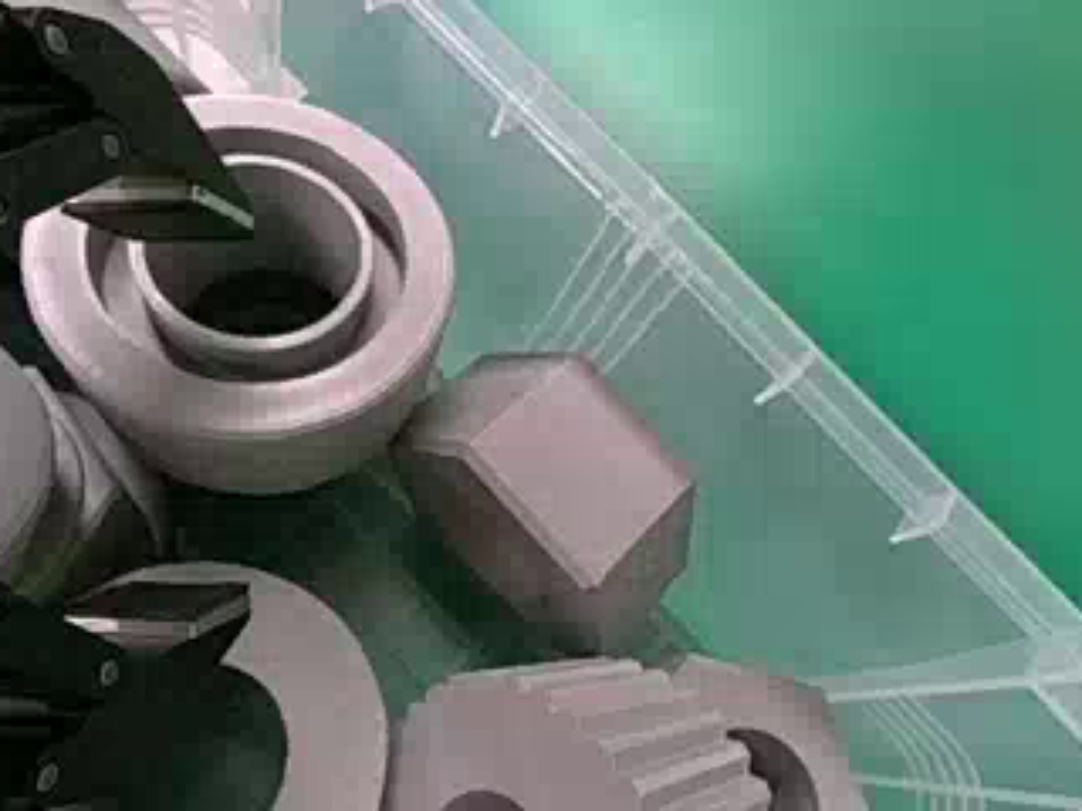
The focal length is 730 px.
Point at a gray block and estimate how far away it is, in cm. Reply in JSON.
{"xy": [552, 484], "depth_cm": 19.4}
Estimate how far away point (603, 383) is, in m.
0.21
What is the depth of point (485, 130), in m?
0.19
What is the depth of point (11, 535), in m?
0.14
